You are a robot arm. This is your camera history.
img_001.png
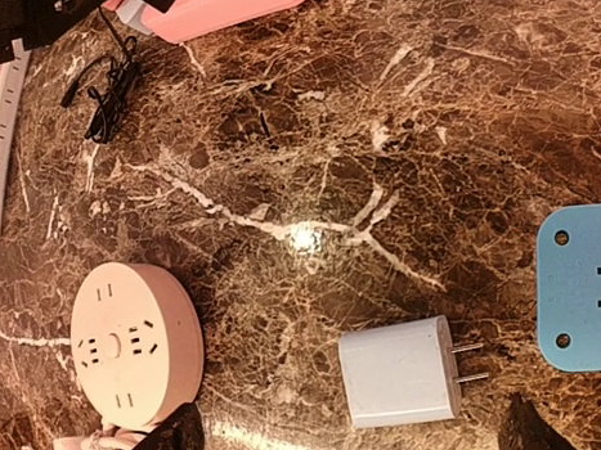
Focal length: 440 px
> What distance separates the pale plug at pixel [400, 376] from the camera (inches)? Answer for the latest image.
The depth is 6.3 inches.
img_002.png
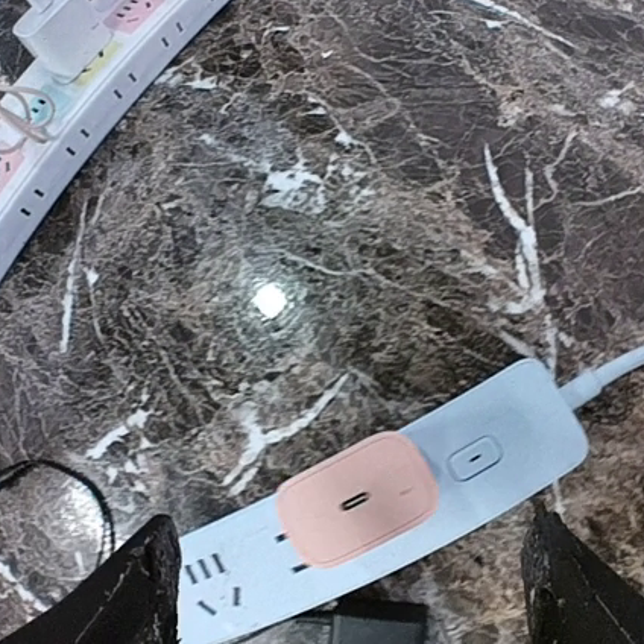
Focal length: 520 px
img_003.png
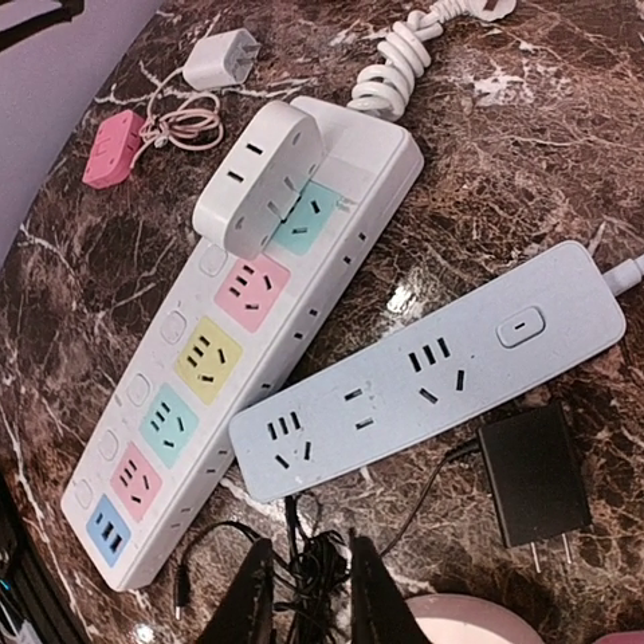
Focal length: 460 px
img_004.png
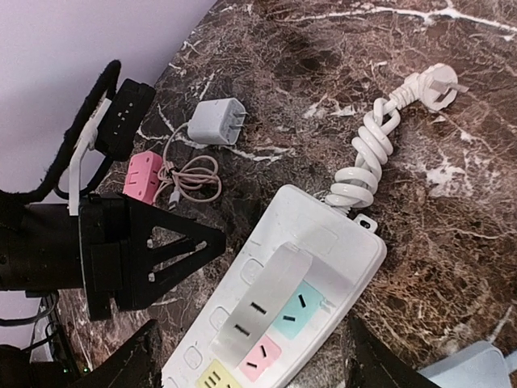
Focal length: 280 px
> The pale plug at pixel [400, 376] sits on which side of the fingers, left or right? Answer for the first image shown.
Pretty sure it's right.
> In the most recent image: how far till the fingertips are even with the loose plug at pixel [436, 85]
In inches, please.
About 3.9 inches along the axis.
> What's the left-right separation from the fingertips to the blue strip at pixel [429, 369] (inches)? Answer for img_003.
About 1.8 inches right.
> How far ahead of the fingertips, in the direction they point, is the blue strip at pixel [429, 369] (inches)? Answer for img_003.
About 3.3 inches, forward only.
